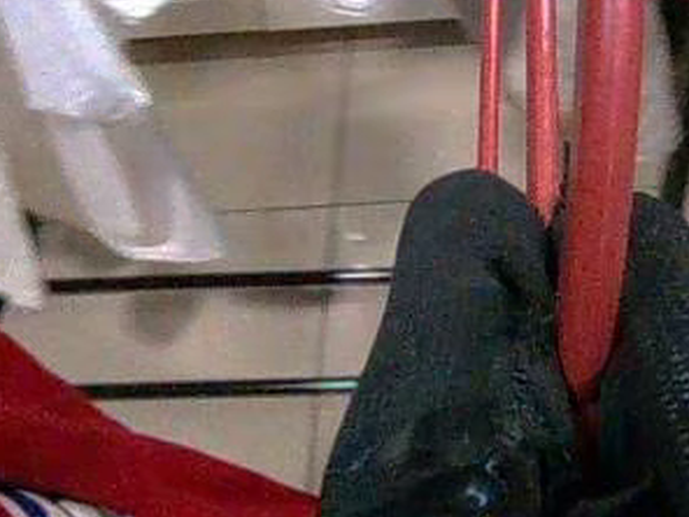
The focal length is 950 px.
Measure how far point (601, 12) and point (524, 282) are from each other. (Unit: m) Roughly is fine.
0.02 m.
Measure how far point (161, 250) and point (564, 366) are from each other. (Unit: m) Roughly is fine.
0.82 m.
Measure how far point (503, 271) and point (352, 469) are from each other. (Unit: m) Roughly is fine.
0.02 m.
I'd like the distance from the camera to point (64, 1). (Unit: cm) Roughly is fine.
59 cm.
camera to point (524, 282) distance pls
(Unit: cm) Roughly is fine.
7 cm.
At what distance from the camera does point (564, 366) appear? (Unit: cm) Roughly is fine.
7 cm.
